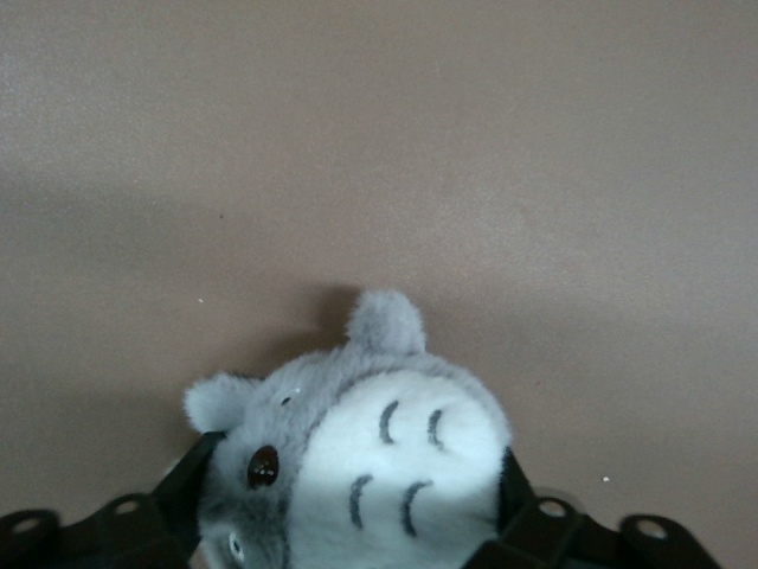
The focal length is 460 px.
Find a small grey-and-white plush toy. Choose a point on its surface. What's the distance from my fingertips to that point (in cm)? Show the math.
Where the fingertips would meet: pixel (353, 463), depth ≈ 16.4 cm
Small grey-and-white plush toy: pixel (359, 456), depth ≈ 11.2 cm
Forward = object depth − fingertip depth = 11.2 − 16.4 = -5.2 cm
Right of the fingertips ≈ 0.5 cm
Down from the fingertips ≈ -2.1 cm
Distance = √(forward² + right² + down²) = √((-5.2)² + 0.5² + (-2.1)²) = 5.6 cm
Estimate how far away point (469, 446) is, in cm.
11.7
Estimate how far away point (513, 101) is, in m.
0.165
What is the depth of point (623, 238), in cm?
18.1
